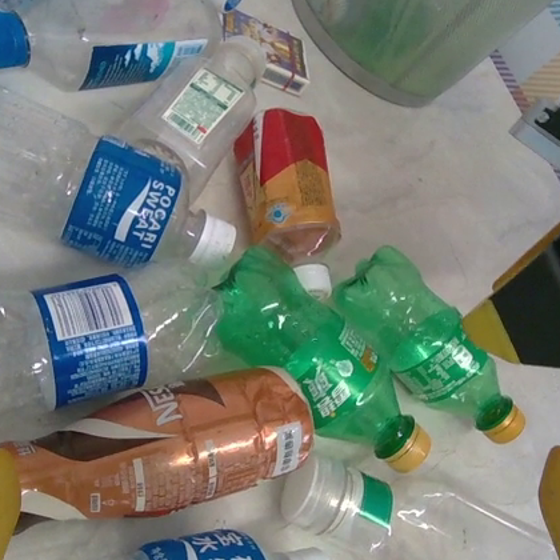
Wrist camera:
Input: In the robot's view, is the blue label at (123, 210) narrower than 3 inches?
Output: Yes.
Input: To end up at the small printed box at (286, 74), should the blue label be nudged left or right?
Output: Right.
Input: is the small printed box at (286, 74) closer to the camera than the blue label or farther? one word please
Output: Farther.
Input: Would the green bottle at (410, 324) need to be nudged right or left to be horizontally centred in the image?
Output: Left.
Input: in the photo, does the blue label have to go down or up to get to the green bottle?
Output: Down.
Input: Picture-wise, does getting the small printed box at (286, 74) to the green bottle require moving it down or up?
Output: Down.
